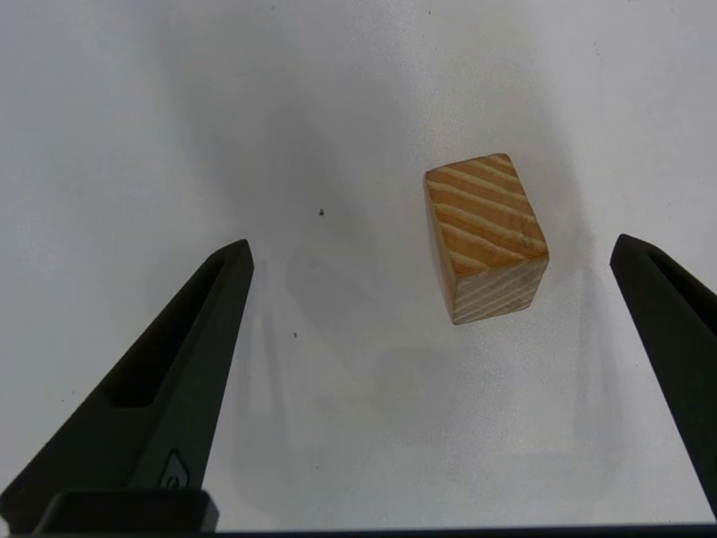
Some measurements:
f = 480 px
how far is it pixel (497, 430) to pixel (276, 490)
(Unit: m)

About 0.077 meters

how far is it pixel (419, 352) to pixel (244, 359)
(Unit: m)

About 0.054 meters

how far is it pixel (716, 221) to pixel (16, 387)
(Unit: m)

About 0.219 meters

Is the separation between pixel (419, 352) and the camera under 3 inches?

No

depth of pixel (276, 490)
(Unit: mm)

About 162 millimeters

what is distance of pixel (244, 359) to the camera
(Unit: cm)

About 14.9 centimeters

